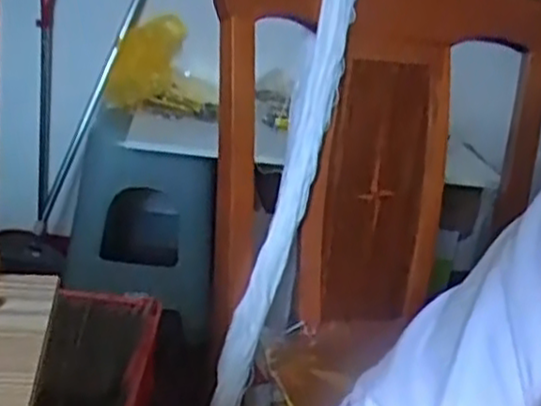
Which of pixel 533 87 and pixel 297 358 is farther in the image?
pixel 533 87

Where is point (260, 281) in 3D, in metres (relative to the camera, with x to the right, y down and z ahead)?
(-0.012, 0.094, 0.909)

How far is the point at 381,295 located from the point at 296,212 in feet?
0.611

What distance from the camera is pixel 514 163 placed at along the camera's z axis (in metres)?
1.006

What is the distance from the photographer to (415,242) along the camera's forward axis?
40.81 inches

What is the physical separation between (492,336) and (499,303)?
0.043ft

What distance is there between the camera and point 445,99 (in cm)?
103.6

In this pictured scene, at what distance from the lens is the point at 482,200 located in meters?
2.381

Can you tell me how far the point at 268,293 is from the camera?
914 millimetres

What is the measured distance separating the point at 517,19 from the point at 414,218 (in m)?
0.299

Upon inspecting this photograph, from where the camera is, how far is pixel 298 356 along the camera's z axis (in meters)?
0.913

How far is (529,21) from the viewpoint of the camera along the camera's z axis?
40.18 inches

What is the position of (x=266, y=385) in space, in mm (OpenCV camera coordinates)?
(-5, 236, 978)

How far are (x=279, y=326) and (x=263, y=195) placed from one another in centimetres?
25.9

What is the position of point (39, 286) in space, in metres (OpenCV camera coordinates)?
(-0.141, 0.051, 0.463)

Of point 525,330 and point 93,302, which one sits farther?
point 93,302

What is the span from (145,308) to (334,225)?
27.8 cm

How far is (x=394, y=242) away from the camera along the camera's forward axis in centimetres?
102.3

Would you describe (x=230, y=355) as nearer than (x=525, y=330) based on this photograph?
No

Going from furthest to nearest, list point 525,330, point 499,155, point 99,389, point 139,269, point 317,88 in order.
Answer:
point 499,155
point 139,269
point 317,88
point 99,389
point 525,330

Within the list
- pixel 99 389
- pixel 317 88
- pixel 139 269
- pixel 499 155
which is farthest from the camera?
pixel 499 155

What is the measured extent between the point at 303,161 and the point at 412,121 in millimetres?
183

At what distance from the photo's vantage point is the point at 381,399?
0.976ft
